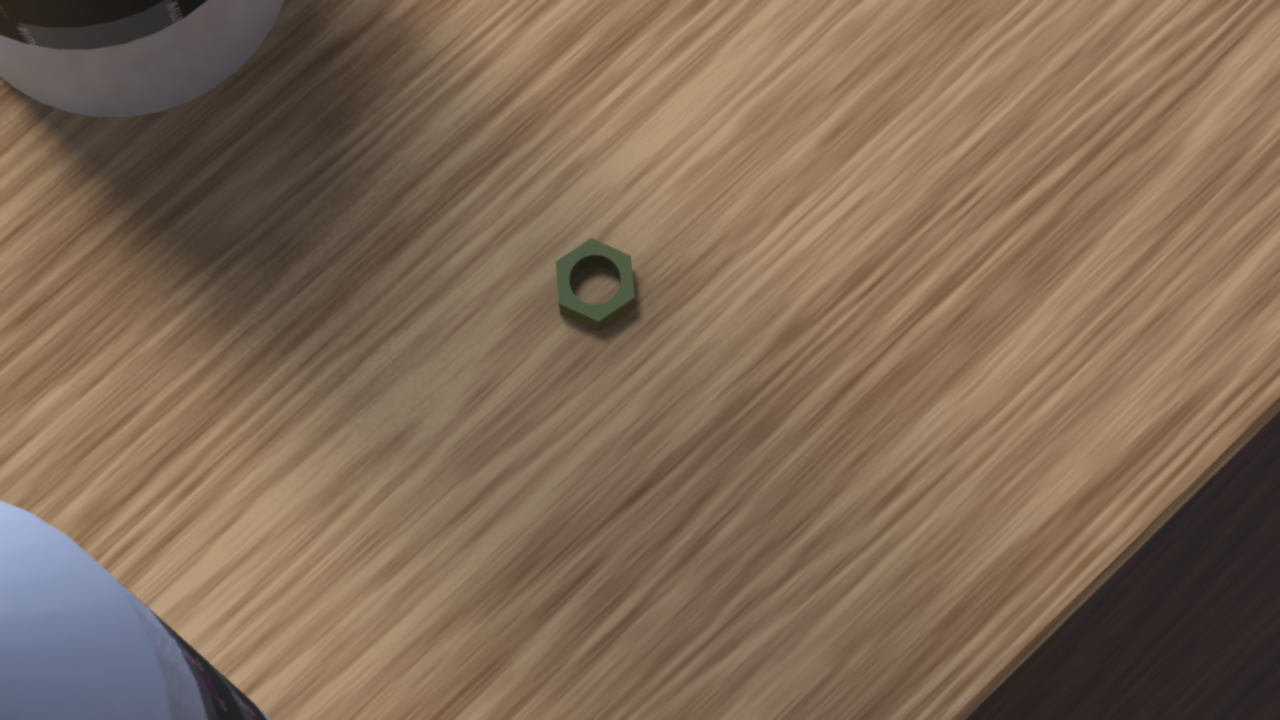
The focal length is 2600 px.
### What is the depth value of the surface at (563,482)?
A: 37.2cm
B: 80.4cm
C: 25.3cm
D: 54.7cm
D

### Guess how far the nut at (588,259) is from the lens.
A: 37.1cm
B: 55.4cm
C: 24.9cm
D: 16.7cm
B

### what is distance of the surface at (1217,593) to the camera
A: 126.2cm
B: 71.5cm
A

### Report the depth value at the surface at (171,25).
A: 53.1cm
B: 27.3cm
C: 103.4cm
A

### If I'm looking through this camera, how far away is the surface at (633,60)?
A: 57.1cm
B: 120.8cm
A

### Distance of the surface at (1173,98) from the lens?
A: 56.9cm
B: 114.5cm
A

